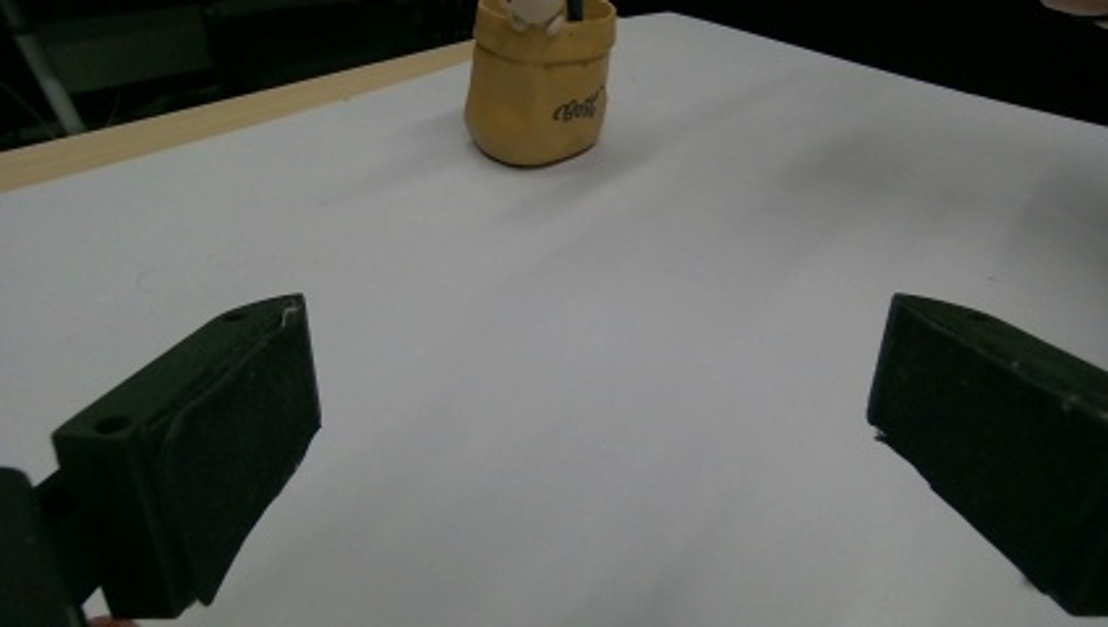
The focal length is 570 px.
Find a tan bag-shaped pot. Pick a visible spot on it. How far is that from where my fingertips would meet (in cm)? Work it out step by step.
Where the fingertips would meet: pixel (604, 323), depth ≈ 11.2 cm
Tan bag-shaped pot: pixel (542, 82), depth ≈ 29.5 cm
Forward = object depth - fingertip depth = 29.5 - 11.2 = 18.3 cm
Right of the fingertips ≈ -1.6 cm
Down from the fingertips ≈ -12.3 cm
Straight-line distance = √(forward² + right² + down²) = √(18.3² + (-1.6)² + (-12.3)²) = 22.1 cm
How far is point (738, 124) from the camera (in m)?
0.395
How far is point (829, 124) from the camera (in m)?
0.408
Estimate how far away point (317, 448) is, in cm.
18.1
